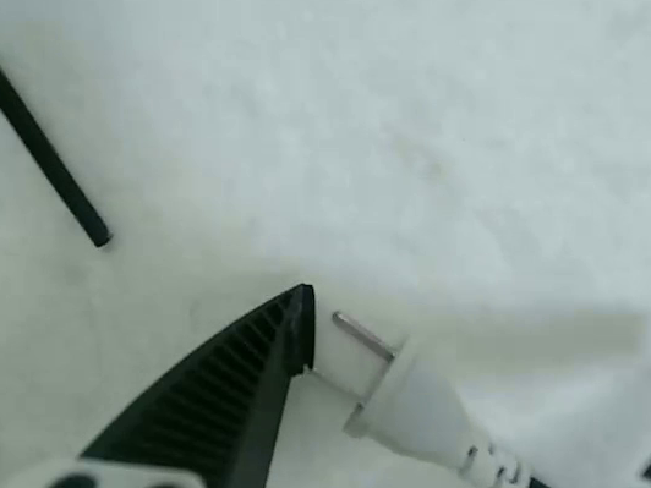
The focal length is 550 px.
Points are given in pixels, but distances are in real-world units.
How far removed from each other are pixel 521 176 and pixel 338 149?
1.52 inches

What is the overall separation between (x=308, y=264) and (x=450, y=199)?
0.035 m

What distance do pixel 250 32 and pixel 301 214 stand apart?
0.130 ft

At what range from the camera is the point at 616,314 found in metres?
0.119

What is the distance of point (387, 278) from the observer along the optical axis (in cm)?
12.4

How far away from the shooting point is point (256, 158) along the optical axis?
12.1cm

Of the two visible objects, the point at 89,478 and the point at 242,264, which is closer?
the point at 89,478

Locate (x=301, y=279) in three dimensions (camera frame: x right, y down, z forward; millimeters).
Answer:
(-5, 8, 127)

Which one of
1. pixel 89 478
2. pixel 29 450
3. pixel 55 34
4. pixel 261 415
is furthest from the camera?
pixel 29 450

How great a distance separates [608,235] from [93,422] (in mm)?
132

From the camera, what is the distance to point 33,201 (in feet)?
0.430

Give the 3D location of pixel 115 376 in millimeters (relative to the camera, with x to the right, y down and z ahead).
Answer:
(-52, 33, 141)

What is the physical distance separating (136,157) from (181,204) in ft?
0.047

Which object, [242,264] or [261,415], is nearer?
[261,415]

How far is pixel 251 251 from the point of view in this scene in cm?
12.7

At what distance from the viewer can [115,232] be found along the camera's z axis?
130mm

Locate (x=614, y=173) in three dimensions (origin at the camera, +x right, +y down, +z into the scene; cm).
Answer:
(5.8, -1.4, 11.1)

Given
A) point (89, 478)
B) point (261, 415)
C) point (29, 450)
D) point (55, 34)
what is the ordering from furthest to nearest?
point (29, 450)
point (55, 34)
point (261, 415)
point (89, 478)

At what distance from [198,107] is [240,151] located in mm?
13

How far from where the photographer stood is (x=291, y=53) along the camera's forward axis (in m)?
0.114

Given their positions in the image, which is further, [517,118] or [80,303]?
[80,303]

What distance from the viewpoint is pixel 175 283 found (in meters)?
0.132

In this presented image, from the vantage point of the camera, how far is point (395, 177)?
0.387 feet
